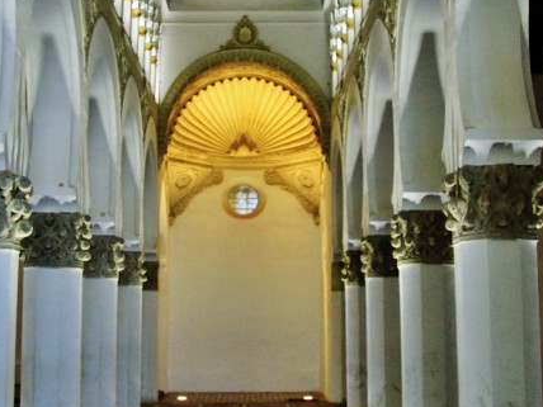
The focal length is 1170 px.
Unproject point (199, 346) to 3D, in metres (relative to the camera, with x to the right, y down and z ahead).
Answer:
(-1.47, 2.93, 24.23)

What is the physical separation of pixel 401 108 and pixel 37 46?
11.6 ft

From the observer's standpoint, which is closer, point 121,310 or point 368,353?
point 368,353

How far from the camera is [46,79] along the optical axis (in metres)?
11.1

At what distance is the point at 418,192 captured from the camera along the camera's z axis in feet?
36.9

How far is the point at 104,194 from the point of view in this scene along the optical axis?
14.2m

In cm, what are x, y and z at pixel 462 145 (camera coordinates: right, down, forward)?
(136, -42, 830)

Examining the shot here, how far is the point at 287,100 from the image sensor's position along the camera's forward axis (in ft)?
77.1

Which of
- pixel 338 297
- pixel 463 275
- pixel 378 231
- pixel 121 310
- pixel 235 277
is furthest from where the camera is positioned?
pixel 235 277

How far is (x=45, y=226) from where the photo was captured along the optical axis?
11.1 meters

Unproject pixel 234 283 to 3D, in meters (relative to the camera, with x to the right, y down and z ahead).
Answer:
(-0.78, 1.65, 24.36)

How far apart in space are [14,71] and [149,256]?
41.2ft

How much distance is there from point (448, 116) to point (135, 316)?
957 centimetres

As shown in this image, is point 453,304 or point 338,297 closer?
point 453,304

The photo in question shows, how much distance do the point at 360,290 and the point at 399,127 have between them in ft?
20.8

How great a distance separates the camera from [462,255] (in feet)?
27.9

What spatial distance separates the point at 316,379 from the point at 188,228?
4.07 metres

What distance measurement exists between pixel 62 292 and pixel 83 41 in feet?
8.02

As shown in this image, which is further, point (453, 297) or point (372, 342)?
point (372, 342)

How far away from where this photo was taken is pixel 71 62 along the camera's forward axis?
11.2m

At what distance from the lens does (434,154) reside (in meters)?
11.2

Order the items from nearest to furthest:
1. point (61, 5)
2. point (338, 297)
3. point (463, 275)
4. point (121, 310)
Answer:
point (463, 275) < point (61, 5) < point (121, 310) < point (338, 297)

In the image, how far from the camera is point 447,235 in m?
11.2
